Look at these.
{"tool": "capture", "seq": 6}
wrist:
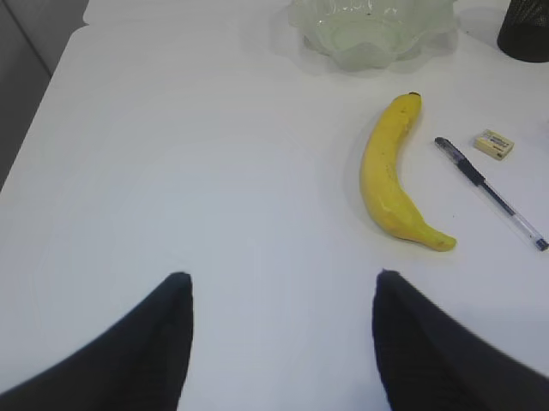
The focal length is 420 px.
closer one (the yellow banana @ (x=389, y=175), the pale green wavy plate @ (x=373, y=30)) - The yellow banana.
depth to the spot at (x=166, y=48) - 60.9 centimetres.
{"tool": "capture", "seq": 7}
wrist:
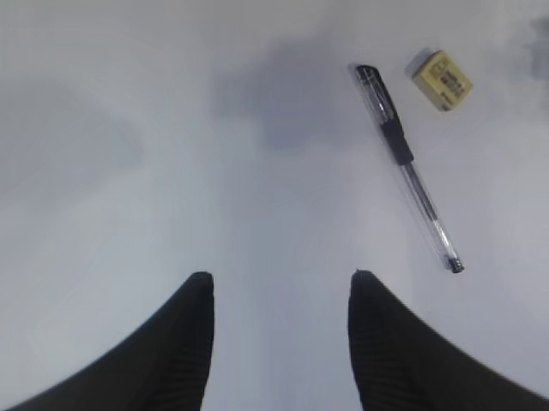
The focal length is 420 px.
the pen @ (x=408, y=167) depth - 27.4 centimetres.
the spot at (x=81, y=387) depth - 6.7 centimetres.
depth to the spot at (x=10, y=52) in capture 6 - 126.5 centimetres.
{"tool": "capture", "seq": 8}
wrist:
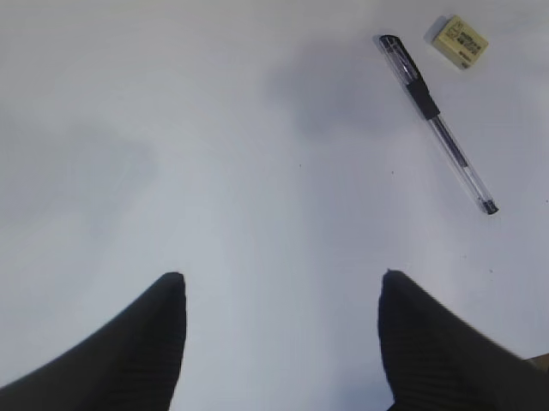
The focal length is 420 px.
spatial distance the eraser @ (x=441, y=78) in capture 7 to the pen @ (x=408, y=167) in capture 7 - 5.8 centimetres.
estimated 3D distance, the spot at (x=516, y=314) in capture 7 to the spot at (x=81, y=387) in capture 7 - 31.5 centimetres.
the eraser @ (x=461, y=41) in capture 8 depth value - 29.9 centimetres.
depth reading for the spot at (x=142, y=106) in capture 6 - 53.3 centimetres.
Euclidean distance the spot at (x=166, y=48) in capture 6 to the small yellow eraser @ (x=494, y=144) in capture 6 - 44.6 centimetres.
